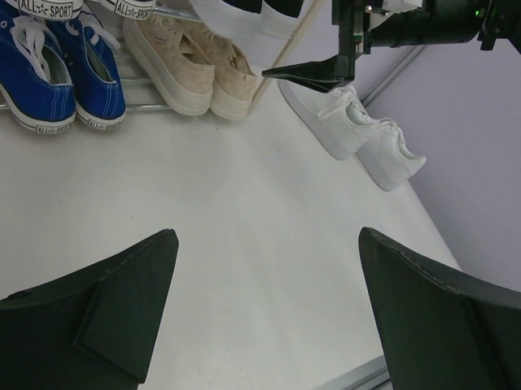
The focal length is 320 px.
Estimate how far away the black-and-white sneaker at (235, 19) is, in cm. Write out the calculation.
True size ≈ 7.5 cm
Opposite edges: (202, 19), (260, 19)
Apparent size = 260 − 202 = 58 px
Distance = focal length × true size / apparent size = 320 × 7.5 / 58 = 41.4 cm
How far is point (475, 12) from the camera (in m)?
0.281
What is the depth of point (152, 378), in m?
0.341
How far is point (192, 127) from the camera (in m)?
0.575
